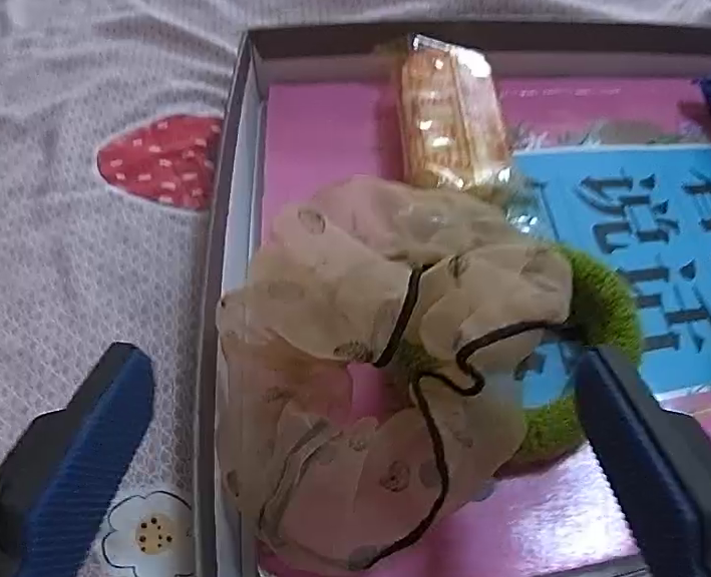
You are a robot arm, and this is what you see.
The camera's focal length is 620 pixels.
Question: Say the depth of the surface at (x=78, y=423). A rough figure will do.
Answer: 9 centimeters

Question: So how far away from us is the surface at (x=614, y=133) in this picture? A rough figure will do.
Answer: 25 centimeters

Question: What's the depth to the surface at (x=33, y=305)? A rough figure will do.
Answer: 20 centimeters

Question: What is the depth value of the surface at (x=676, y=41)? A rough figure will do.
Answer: 26 centimeters

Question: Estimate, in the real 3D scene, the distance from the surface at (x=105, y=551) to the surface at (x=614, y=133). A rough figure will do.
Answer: 25 centimeters

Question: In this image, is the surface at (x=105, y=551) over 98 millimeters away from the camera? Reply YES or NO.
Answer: YES

